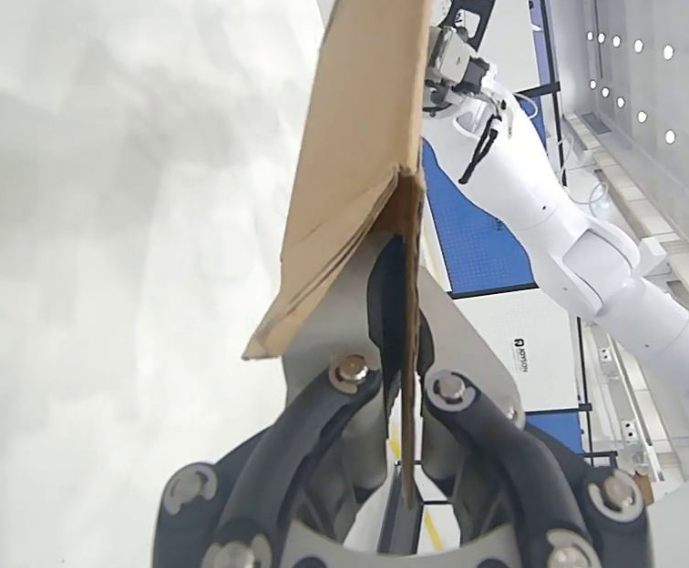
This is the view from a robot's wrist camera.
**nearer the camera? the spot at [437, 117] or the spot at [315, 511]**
Going with the spot at [315, 511].

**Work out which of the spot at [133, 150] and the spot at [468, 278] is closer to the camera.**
The closer one is the spot at [133, 150].

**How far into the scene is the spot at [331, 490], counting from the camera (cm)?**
Around 8.5 cm.

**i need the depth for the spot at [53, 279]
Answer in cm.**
The spot at [53, 279] sits about 24.4 cm away.

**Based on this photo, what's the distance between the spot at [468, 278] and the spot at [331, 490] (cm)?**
Approximately 346.5 cm.

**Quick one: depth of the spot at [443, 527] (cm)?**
271.9 cm from the camera.

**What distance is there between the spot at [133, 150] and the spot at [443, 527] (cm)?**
Somewhere around 302.0 cm.

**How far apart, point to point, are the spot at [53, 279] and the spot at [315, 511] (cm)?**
approx 22.4 cm

